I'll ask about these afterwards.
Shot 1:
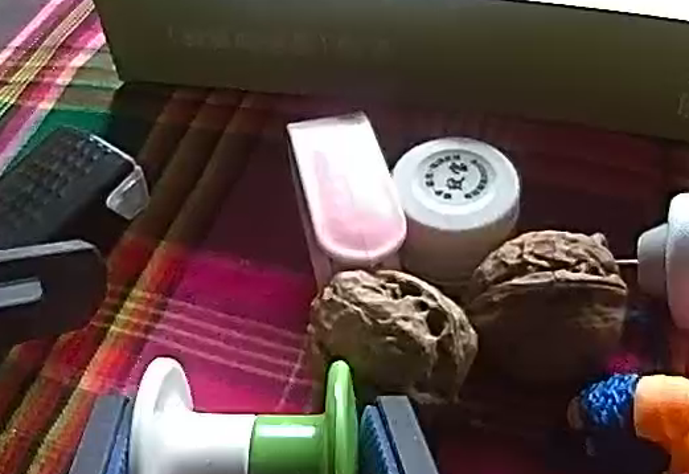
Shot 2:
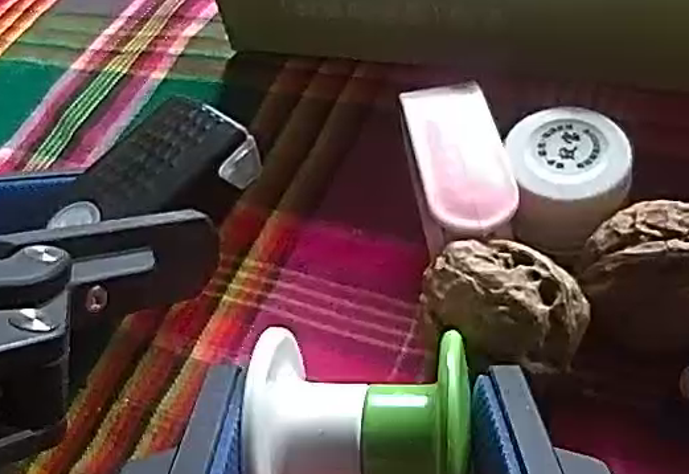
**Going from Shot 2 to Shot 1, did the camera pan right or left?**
right

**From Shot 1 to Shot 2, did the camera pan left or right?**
left

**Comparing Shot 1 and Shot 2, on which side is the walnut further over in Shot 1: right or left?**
left

